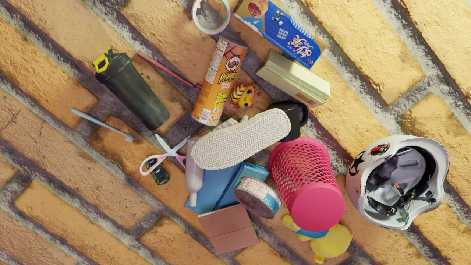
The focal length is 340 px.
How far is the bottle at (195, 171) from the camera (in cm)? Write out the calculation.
Edge pixels: (194, 137), (194, 206)
True size parallel to the image plane ≈ 19.5 cm
Size in the image = 206 - 137 = 69 px
Distance from the camera = focal length * true size / size in the image = 340 * 19.5 / 69 = 96.1 cm
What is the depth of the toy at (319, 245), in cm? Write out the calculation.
Edge pixels: (284, 215), (323, 262)
True size parallel to the image plane ≈ 18.9 cm
Size in the image = sqrt((323 - 284)^2 + (262 - 215)^2) = 61 px
Distance from the camera = focal length * true size / size in the image = 340 * 18.9 / 61 = 105.3 cm
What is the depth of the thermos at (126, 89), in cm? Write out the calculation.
Edge pixels: (101, 54), (160, 126)
True size parallel to the image plane ≈ 23.5 cm
Size in the image = sqrt((160 - 101)^2 + (126 - 54)^2) = 93 px
Distance from the camera = focal length * true size / size in the image = 340 * 23.5 / 93 = 85.9 cm
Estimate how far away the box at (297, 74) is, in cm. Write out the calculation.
Edge pixels: (265, 59), (328, 98)
True size parallel to the image plane ≈ 18.8 cm
Size in the image = sqrt((328 - 265)^2 + (98 - 59)^2) = 74 px
Distance from the camera = focal length * true size / size in the image = 340 * 18.8 / 74 = 86.4 cm
